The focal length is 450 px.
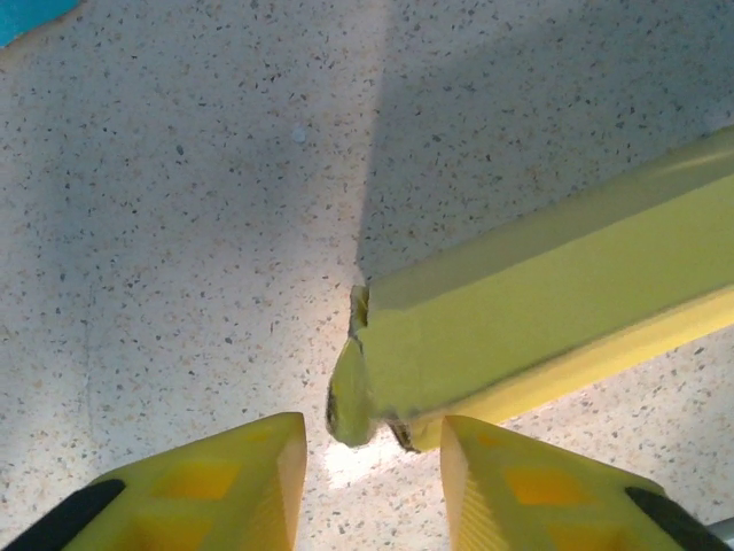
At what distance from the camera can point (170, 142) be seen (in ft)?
0.775

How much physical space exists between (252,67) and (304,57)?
0.091 feet

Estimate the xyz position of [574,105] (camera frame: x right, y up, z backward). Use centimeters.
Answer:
(10.9, 8.9, -23.4)

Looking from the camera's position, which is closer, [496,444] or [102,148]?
[496,444]

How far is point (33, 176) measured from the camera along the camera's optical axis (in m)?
0.238

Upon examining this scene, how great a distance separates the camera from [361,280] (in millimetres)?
241

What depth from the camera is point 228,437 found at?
78mm

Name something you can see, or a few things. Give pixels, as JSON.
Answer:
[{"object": "box", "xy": [539, 311]}]

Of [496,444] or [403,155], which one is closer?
[496,444]

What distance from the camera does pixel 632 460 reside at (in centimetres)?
24.7

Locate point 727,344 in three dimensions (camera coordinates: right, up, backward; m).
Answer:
(0.198, -0.038, -0.242)

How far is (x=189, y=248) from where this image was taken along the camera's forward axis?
24.0cm

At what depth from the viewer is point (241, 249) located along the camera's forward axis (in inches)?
9.46

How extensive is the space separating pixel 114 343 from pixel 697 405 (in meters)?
0.324

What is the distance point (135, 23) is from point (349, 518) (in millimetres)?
292

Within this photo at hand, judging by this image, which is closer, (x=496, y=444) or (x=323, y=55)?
(x=496, y=444)

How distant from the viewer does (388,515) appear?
0.822ft

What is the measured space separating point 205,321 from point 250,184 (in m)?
0.079
